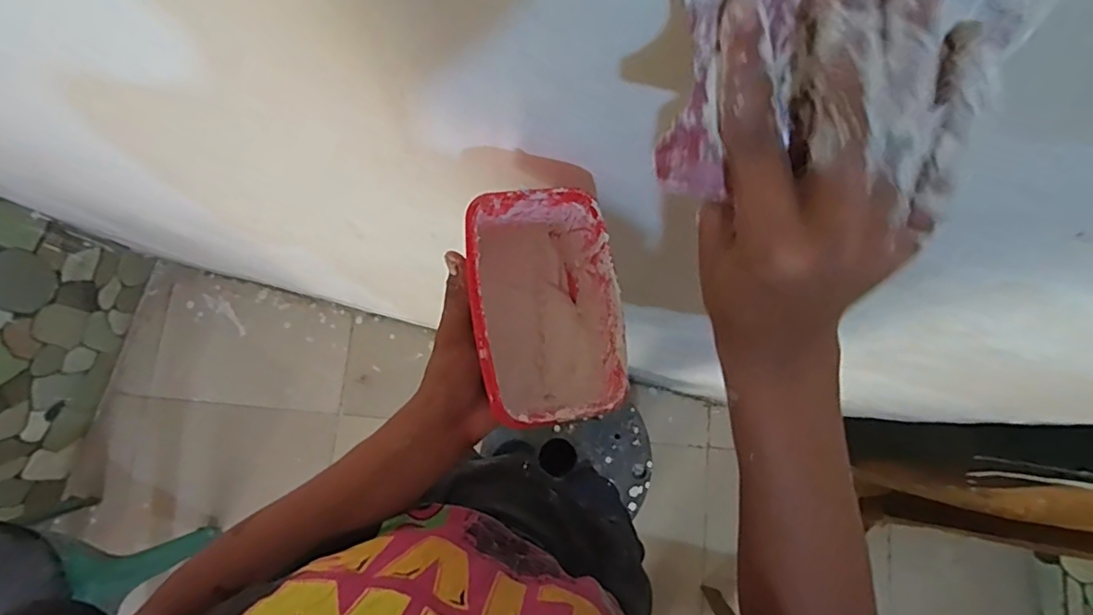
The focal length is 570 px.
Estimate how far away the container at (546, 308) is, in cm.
42.0
